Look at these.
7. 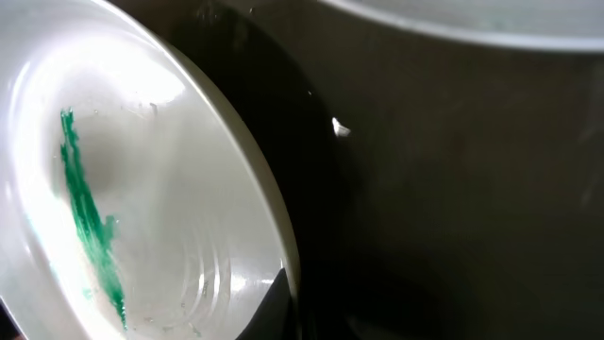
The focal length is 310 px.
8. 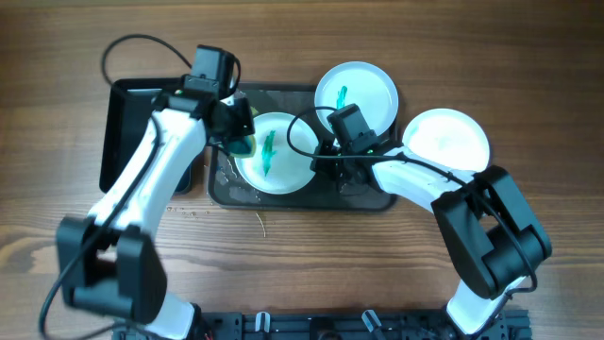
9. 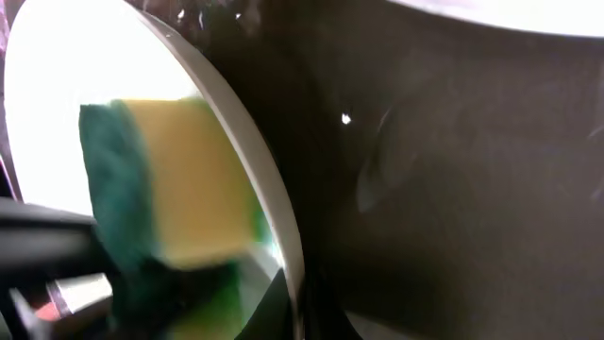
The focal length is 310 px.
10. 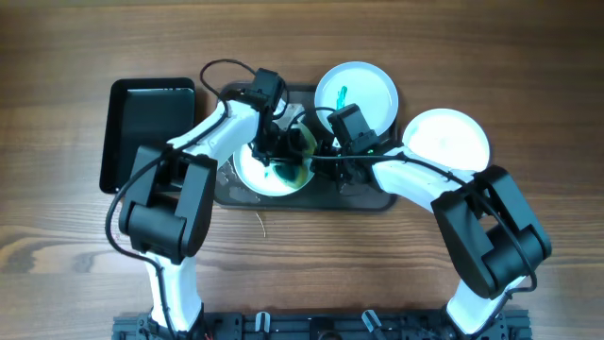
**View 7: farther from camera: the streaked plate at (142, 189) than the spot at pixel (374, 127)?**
yep

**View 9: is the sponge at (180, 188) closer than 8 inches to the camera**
yep

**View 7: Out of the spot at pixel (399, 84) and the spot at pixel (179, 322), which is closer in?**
the spot at pixel (399, 84)

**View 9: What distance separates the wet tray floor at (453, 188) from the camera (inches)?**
approx. 2.8 inches

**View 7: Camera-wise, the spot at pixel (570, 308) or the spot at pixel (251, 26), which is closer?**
the spot at pixel (570, 308)

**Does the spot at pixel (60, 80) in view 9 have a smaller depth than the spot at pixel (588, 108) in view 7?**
nope

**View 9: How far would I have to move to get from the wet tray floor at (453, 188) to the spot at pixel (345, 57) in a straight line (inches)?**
approx. 1.6 inches

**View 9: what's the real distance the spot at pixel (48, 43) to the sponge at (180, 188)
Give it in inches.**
approx. 4.0 inches

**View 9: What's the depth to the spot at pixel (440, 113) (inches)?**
approx. 2.7 inches

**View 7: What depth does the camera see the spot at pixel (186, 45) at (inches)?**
approx. 4.2 inches

